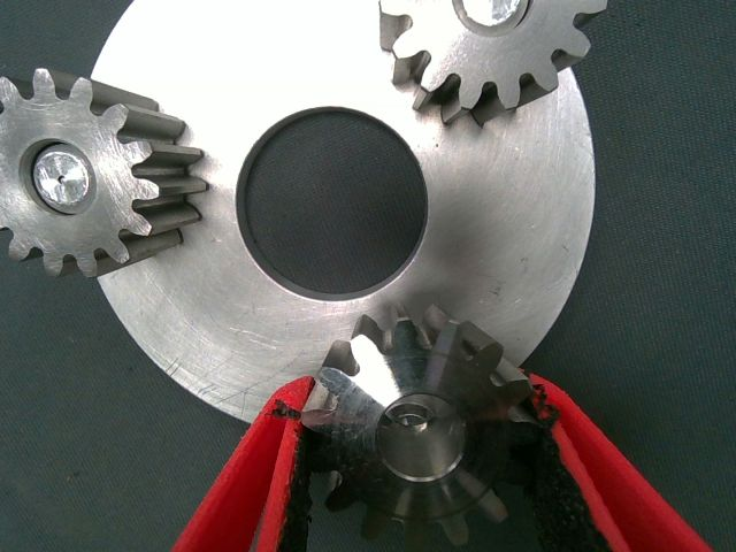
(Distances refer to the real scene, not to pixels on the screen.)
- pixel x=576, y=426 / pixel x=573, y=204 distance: 62 millimetres
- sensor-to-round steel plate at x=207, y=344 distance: 126 millimetres
